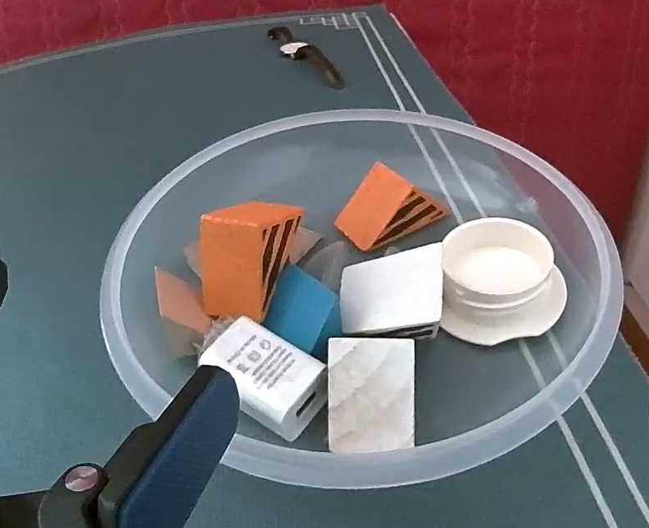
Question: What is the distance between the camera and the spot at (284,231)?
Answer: 8.5 inches

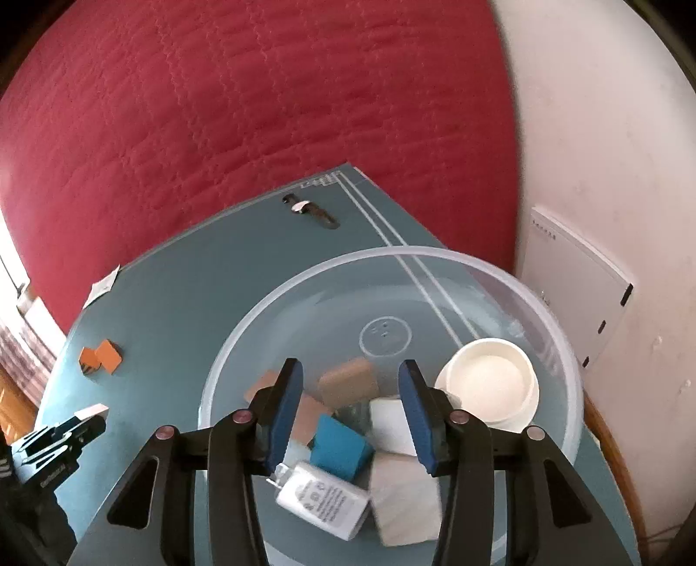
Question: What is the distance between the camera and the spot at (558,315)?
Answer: 25.8 inches

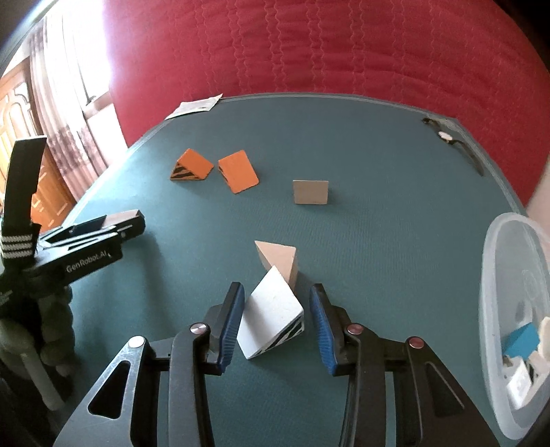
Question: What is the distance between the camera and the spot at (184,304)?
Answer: 5.6 inches

